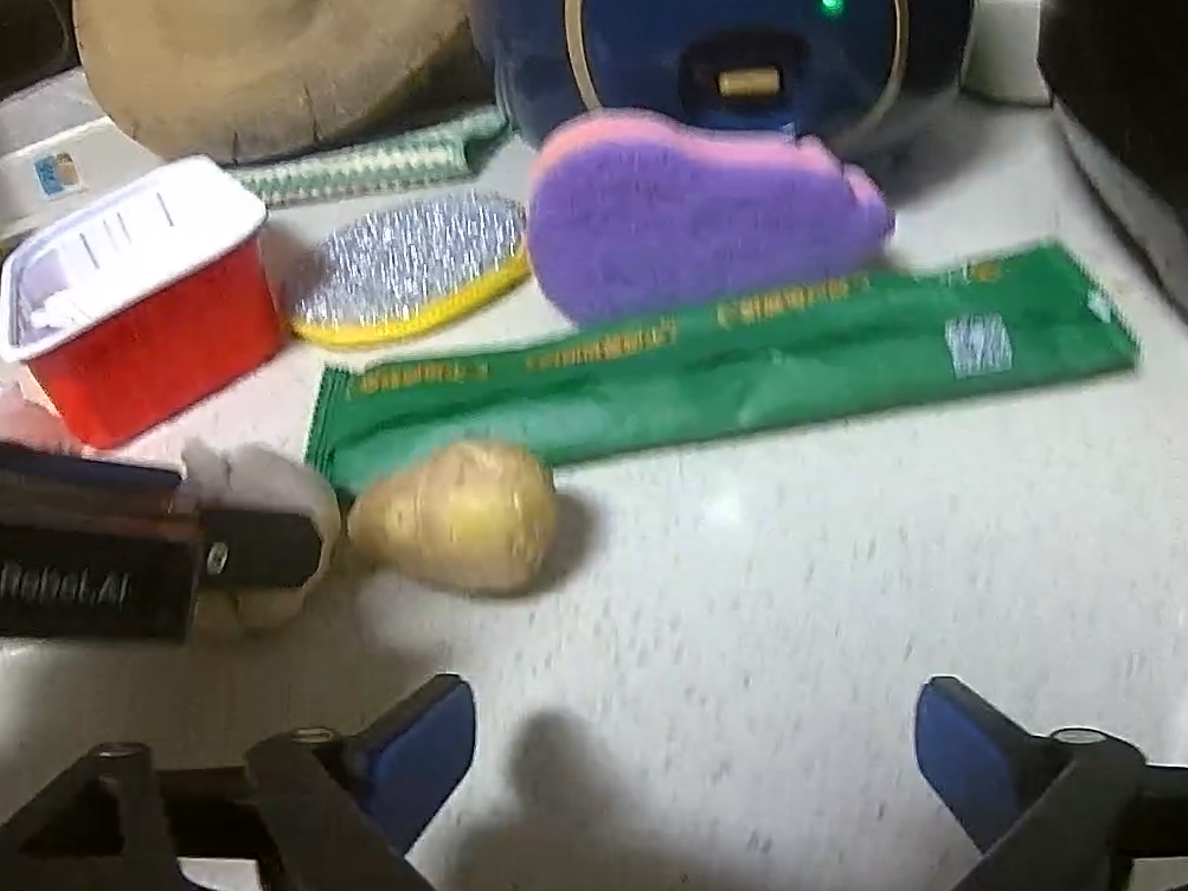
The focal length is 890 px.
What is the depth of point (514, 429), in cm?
24.1
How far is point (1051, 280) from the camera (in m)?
0.252
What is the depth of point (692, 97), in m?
0.281
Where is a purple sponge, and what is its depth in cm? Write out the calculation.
Position in the image: (650, 211)
Endpoints: (691, 129), (722, 298)
Size in pixels = sqrt((722 - 691)^2 + (298 - 129)^2) = 172 px
Real size: about 5.2 cm
Depth = focal length * real size / size in pixels = 890 * 5.2 / 172 = 26.9 cm
